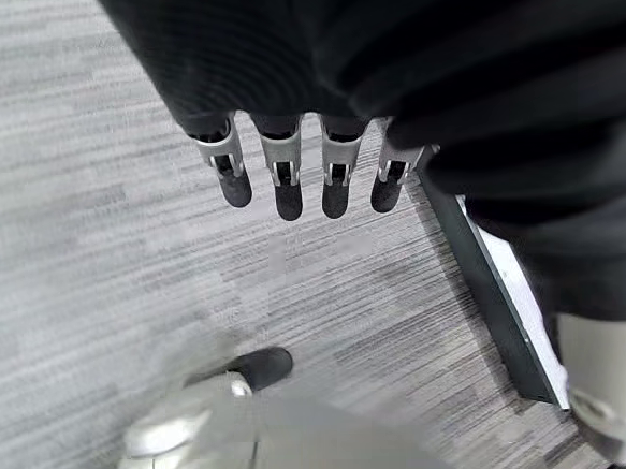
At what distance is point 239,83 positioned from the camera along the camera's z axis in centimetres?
7.7

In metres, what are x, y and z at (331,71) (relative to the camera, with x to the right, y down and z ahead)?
(0.003, -0.031, 0.067)

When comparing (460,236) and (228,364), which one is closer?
(228,364)

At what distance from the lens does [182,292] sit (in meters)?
0.52

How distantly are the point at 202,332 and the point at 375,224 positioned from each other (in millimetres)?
356

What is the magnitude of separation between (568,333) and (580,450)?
804mm

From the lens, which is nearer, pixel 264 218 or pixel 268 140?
pixel 268 140

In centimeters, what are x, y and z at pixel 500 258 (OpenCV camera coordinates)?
(29.8, 3.8, 53.6)

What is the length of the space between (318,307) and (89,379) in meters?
0.35

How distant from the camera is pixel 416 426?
21.73 inches

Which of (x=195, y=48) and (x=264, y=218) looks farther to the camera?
(x=264, y=218)

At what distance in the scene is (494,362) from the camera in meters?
0.62

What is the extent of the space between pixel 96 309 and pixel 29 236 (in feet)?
0.48

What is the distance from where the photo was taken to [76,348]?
47.0 centimetres

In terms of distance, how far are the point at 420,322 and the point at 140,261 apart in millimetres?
485

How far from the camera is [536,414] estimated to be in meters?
0.61

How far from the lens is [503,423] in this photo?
0.59 m

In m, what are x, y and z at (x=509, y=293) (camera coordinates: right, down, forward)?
(0.307, 0.093, 0.525)

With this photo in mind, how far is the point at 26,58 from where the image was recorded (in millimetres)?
559

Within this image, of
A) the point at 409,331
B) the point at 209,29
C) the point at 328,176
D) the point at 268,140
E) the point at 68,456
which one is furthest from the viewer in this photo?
the point at 409,331

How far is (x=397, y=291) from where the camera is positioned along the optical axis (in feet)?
2.00

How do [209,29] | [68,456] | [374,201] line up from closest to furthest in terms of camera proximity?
[209,29] → [374,201] → [68,456]

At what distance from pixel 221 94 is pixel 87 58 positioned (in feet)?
2.20
